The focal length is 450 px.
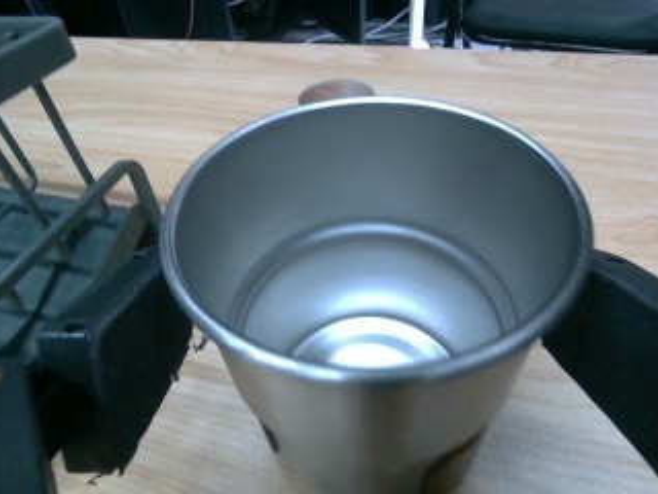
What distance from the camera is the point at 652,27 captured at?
731 mm

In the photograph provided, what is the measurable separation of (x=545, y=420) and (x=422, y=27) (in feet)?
5.71

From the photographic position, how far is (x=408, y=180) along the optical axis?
0.357 ft

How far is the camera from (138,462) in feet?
0.44

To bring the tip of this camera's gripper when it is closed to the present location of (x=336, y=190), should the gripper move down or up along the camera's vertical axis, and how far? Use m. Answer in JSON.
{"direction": "up", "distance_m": 0.021}

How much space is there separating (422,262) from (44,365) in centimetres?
9.0

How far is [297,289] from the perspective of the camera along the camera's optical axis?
125 millimetres

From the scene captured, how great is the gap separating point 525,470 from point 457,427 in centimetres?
7.5

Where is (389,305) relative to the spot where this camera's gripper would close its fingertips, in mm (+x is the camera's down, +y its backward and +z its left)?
(11, -20, -11)

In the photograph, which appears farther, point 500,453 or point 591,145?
point 591,145

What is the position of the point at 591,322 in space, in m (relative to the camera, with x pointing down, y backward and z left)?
(0.013, -0.079, -0.046)

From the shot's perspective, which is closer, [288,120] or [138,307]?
[138,307]

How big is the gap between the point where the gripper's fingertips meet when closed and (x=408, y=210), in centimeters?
2.1

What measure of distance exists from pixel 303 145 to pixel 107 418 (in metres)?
0.07

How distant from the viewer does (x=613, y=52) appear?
2.482 feet

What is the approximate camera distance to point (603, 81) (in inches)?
10.92

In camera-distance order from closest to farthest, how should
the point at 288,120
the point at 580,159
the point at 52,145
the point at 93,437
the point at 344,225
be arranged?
1. the point at 93,437
2. the point at 288,120
3. the point at 344,225
4. the point at 580,159
5. the point at 52,145

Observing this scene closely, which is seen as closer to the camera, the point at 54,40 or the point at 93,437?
the point at 93,437

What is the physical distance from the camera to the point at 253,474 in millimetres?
130

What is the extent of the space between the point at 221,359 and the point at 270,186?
3.15 inches

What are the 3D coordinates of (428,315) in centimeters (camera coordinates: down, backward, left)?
(2.0, -12.8, -2.8)

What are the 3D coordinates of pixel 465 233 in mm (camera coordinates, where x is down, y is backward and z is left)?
(-3, -108, -33)

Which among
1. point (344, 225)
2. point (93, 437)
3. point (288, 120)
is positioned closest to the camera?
point (93, 437)

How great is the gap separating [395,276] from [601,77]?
246mm

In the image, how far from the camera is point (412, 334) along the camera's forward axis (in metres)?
0.13

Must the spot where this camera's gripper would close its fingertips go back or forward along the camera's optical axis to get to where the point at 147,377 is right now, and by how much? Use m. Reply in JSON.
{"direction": "back", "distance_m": 0.039}

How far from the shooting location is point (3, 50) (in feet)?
0.33
